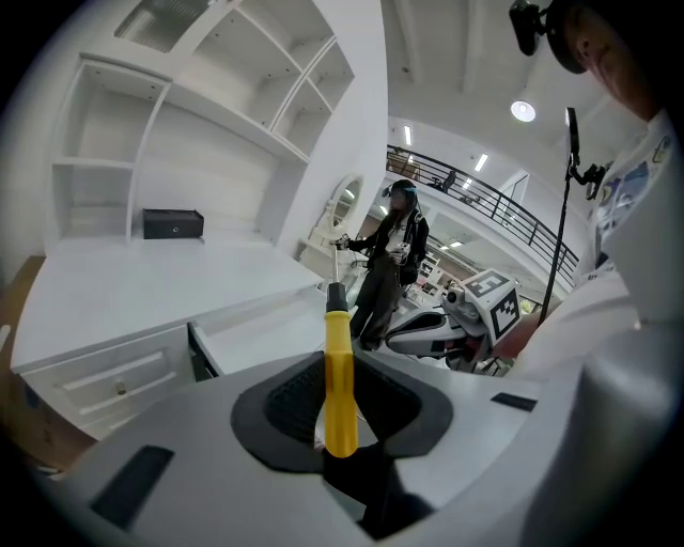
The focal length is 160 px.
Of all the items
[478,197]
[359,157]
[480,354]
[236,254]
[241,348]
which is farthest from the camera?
[478,197]

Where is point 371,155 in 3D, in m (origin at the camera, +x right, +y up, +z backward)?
(0.359, 1.385, -1.617)

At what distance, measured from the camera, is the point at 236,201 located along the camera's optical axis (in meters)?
0.750

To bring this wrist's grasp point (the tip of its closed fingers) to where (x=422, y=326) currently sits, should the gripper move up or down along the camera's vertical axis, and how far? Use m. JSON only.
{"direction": "down", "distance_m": 0.032}

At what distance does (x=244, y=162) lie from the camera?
0.663m

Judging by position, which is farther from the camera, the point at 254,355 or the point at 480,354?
the point at 254,355

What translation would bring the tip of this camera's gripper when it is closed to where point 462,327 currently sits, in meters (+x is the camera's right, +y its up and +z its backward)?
(0.159, -0.020, -0.075)

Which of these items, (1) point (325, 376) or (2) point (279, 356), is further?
(2) point (279, 356)

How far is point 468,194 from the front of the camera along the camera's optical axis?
3.276 metres

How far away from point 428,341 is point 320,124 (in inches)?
41.22

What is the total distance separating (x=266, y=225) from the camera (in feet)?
2.971

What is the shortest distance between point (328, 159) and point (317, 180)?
185mm

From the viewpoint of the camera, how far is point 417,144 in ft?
12.324

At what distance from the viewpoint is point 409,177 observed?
3.590 m

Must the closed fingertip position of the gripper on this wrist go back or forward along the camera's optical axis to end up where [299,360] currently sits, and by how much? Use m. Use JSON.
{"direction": "back", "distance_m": 0.019}

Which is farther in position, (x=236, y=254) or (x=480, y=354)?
(x=236, y=254)

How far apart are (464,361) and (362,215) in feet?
7.775

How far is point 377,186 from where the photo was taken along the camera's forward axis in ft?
7.490

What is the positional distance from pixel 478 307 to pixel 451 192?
4.742 meters

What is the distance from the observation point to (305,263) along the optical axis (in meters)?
1.467

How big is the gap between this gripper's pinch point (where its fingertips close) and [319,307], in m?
0.683

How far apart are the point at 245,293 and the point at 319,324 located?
0.350 meters

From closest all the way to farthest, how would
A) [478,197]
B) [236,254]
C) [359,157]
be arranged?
[236,254]
[359,157]
[478,197]

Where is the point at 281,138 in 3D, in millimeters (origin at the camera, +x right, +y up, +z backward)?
(-249, 575, -542)

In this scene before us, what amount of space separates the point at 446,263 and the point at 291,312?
565.1 centimetres

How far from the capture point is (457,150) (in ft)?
10.875

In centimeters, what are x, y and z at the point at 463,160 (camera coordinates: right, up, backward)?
(346.9, 321.1, -334.9)
